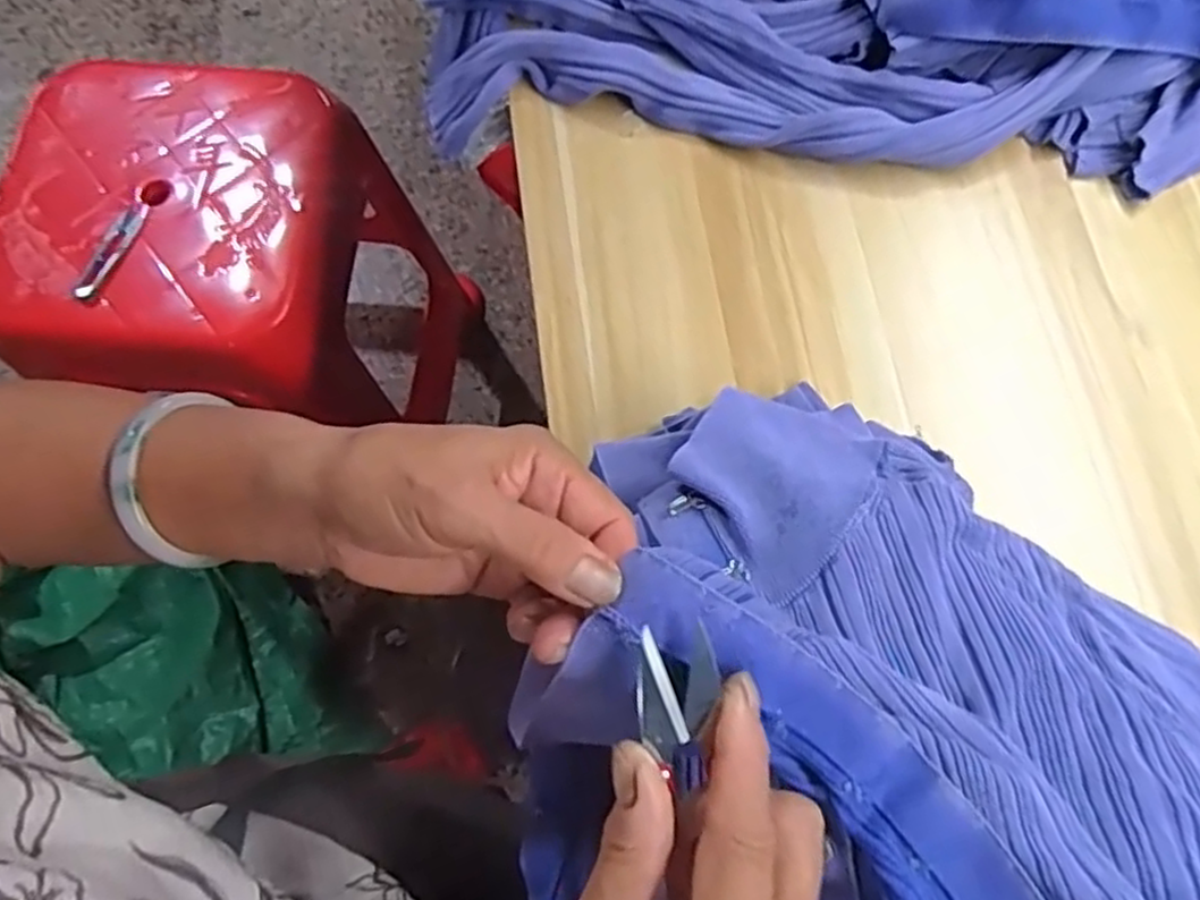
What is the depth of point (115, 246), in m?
0.748
